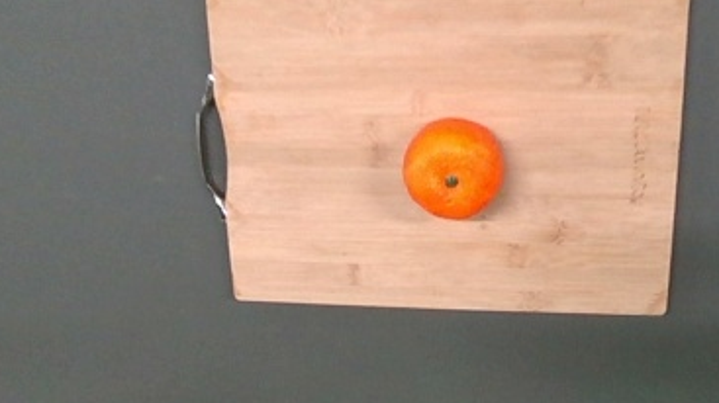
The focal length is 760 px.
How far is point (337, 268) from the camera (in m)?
0.576
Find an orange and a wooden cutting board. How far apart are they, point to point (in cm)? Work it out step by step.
Orange: pixel (453, 159), depth ≈ 48.5 cm
Wooden cutting board: pixel (332, 75), depth ≈ 53.5 cm
Difference in the image plane ≈ 10.4 cm
Depth difference = 53.5 - 48.5 = 5.0 cm
Straight-line distance = sqrt(difference in the image plane^2 + depth difference^2) = sqrt(10.4^2 + 5.0^2) = 11.5 cm
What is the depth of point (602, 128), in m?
0.523
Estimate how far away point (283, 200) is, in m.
0.566
